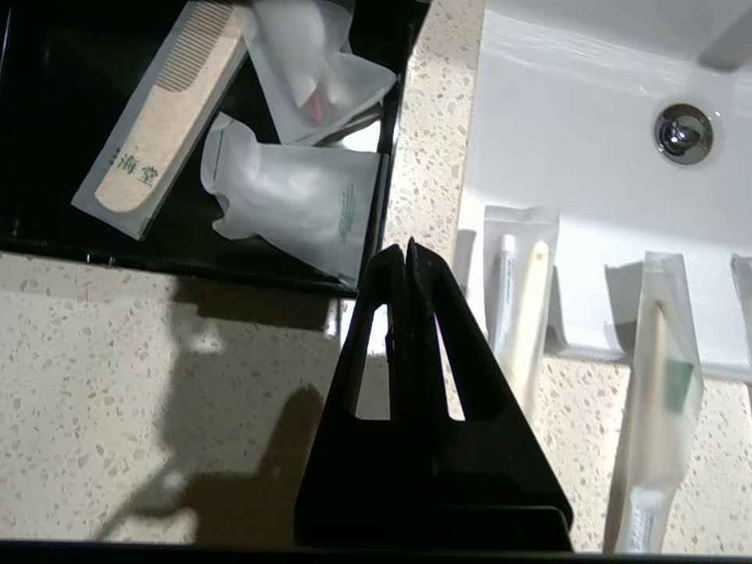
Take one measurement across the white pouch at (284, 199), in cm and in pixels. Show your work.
Physical size ≈ 8.2 cm
Opposite edges: (201, 177), (368, 221)
Size in the image = √((368 − 201)² + (221 − 177)²) = 173 px
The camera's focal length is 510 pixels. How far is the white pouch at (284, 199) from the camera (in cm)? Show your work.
Distance = focal length × physical size / size in the image = 510 × 8.2 / 173 = 24.2 cm
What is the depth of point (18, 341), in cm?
25.4
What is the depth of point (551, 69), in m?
0.446
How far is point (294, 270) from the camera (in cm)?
26.0
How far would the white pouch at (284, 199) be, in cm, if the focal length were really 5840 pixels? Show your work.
Distance = focal length × physical size / size in the image = 5840 × 8.2 / 173 = 276.8 cm
